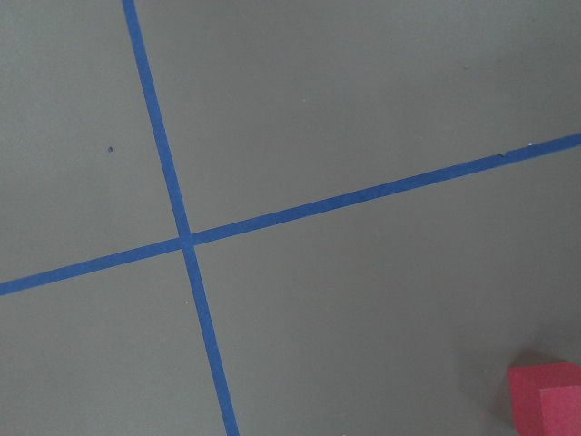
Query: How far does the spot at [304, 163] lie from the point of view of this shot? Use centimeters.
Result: Approximately 35.0 cm
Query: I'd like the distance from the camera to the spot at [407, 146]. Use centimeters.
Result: Approximately 34.7 cm
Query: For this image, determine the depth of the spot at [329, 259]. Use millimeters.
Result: Approximately 347 mm
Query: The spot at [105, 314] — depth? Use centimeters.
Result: Approximately 35.4 cm
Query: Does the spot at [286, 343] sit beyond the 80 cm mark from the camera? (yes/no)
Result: No
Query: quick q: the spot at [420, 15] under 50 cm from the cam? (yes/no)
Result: Yes
